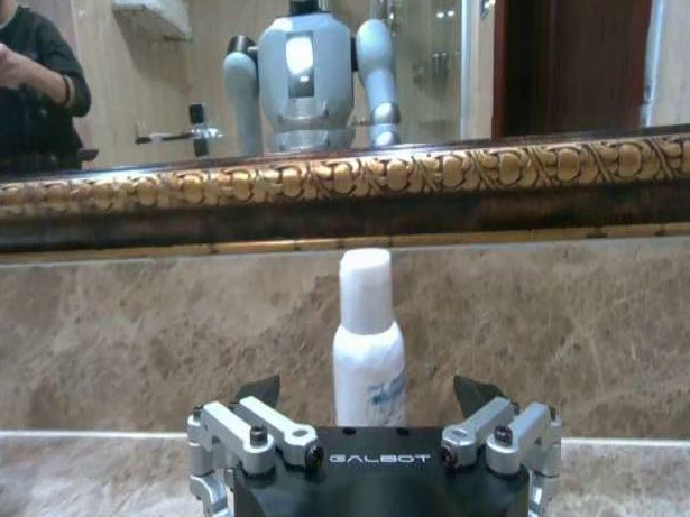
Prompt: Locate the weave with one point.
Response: No weave visible.

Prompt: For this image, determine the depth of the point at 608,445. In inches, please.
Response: 11.1 inches.

